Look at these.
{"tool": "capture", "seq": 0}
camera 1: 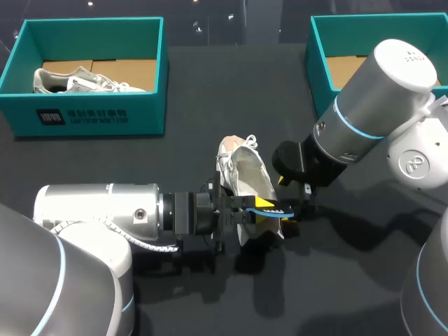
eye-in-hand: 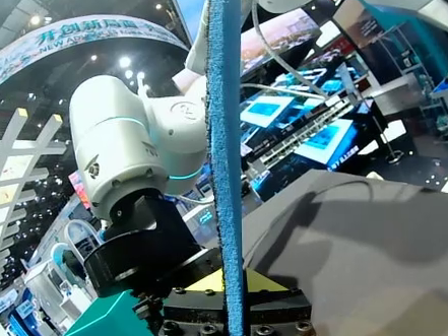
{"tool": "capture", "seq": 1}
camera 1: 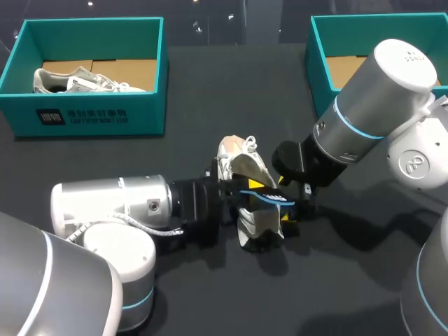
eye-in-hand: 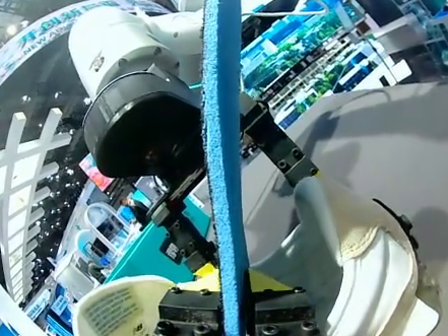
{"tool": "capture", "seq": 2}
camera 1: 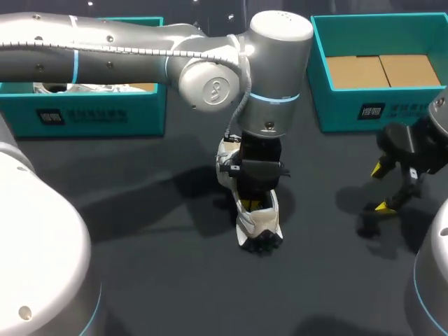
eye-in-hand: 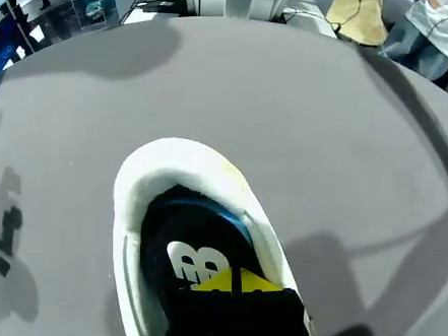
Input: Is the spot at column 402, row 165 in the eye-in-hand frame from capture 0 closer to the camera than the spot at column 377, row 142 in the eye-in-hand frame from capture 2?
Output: Nope.
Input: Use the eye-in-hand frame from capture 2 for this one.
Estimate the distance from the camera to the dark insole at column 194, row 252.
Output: 0.09 meters.
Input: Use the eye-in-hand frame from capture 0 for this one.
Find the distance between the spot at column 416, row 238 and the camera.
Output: 0.18 meters.
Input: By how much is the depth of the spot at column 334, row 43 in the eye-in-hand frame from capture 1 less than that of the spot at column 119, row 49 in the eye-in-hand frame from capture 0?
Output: 1.93 meters.
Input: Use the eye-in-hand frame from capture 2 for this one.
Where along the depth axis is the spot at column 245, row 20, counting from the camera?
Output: 0.28 meters.
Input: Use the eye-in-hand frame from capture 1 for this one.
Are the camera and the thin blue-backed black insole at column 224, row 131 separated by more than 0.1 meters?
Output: Nope.
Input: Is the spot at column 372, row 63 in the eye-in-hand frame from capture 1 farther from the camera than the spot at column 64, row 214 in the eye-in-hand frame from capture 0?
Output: Nope.
